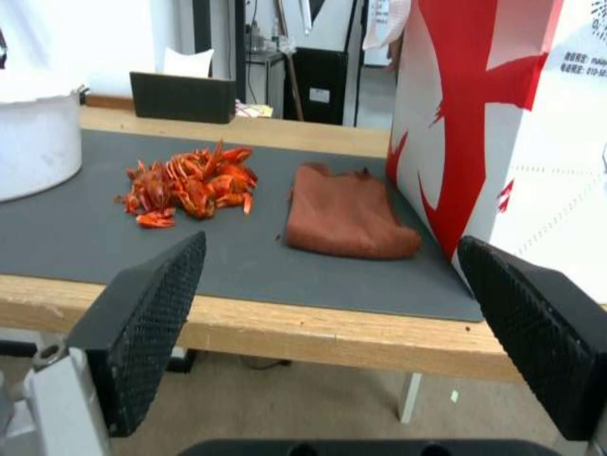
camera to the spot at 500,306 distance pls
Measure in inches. 3.8 in
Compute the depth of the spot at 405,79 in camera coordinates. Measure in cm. 41.3 cm
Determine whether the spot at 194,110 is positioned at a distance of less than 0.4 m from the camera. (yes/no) no
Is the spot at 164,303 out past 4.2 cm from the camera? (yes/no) yes
